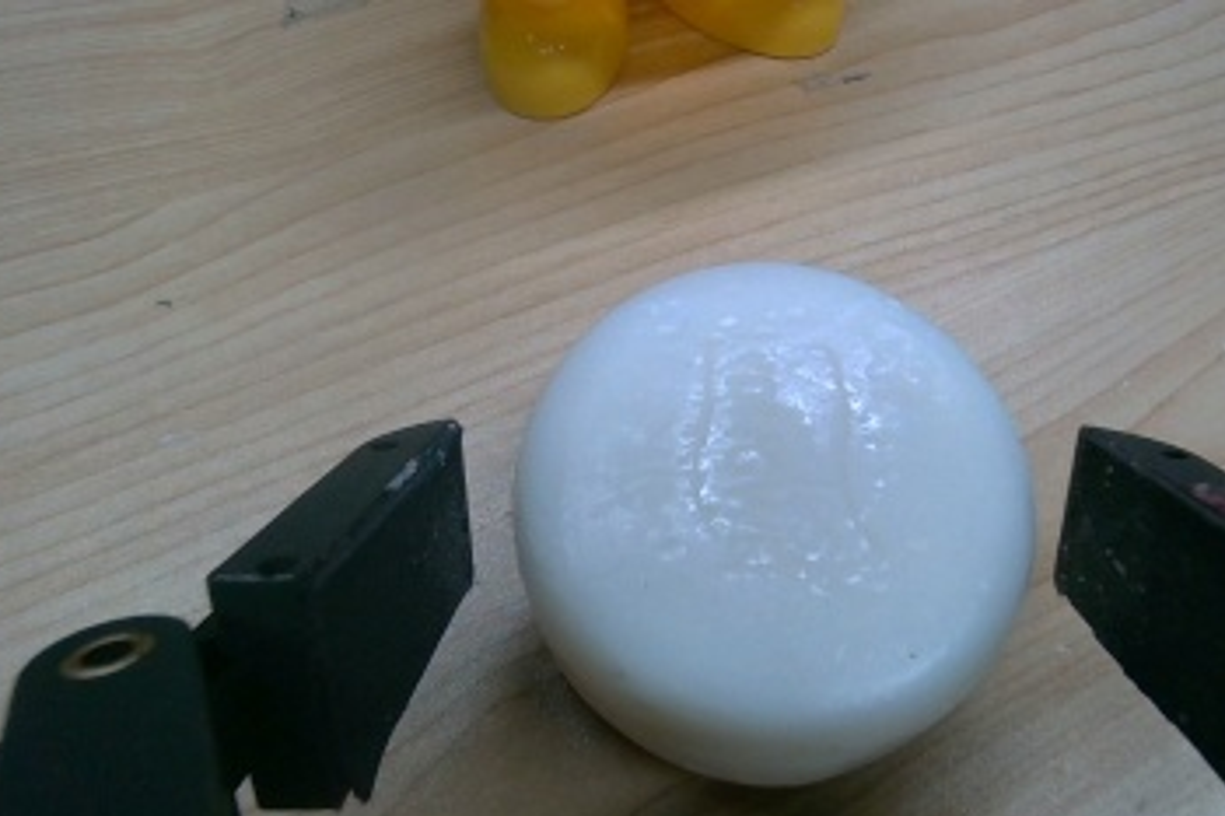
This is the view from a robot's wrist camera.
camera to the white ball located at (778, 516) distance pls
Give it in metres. Relative to the camera, the white ball located at (778, 516) sits at a depth of 0.087 m.
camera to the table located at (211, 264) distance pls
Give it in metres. Relative to the camera, the table located at (211, 264) sits at a depth of 0.146 m.
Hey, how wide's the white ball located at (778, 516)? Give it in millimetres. A grasp on the white ball located at (778, 516) requires a jaw opening of about 61 mm.
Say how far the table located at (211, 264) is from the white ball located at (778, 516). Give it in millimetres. The straight-line distance between the table located at (211, 264) and the white ball located at (778, 516) is 125 mm.
